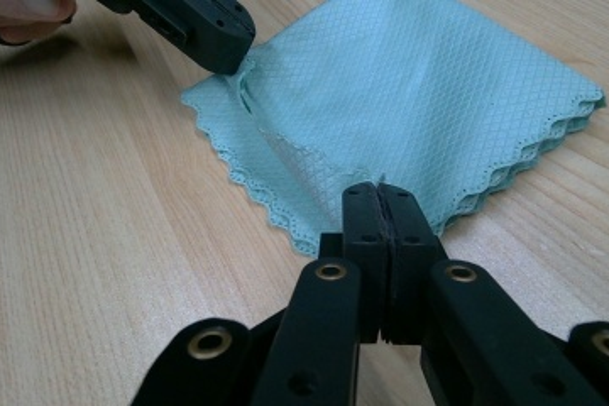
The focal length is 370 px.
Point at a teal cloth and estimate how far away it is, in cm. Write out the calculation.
Pixel: (396, 93)
Endpoints: (255, 199), (513, 34)
Apparent span = sqrt((513 - 255)^2 + (199 - 34)^2) = 306 px
Real span ≈ 11.9 cm
Depth = focal length * real span / apparent span = 370 * 11.9 / 306 = 14.4 cm
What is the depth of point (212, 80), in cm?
16.6
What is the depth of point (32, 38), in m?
0.178
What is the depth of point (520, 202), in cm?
12.3
